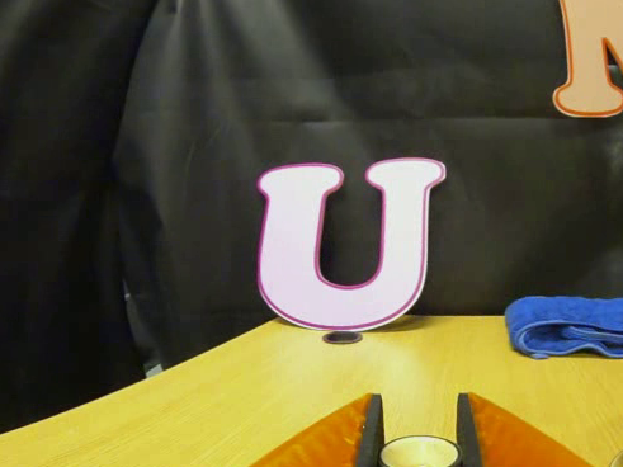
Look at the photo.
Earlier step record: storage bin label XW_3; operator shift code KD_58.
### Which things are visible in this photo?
The photo shows a white and pink letter U, part of an orange-toned letter, a folded blue cloth, a yellow wooden table, a black backdrop, orange and black gripper fingers, and a round pale-topped object between them.

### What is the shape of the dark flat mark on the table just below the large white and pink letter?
Oval

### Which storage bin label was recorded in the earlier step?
XW_3

### Checking: how far is pixel <463, 170> from my camera right now?
21.6 in

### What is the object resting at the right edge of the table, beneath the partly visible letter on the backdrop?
A folded blue cloth

